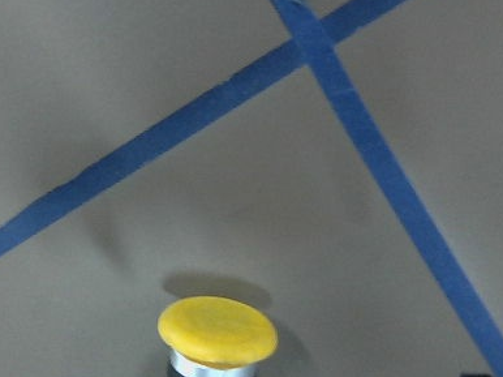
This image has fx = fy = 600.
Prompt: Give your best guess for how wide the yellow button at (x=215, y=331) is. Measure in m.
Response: 0.038 m.

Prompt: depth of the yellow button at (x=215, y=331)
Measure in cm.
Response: 18.9 cm.

